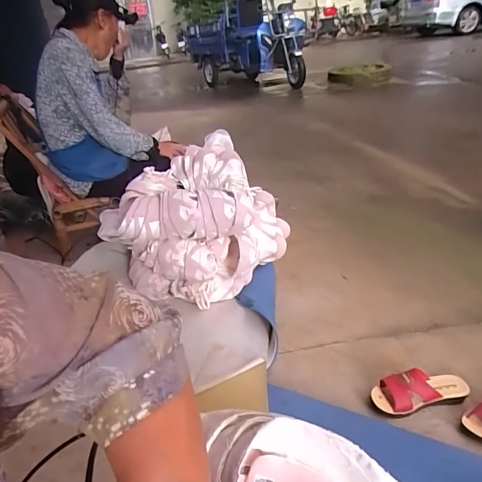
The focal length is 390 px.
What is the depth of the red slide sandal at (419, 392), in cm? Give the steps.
Opposite edges: (372, 404), (461, 378)
Actual size ≈ 21.7 cm
Size in the image = √((461 - 372)² + (404 - 378)²) = 93 px
Distance from the camera = focal length × actual size / size in the image = 390 × 21.7 / 93 = 91.0 cm
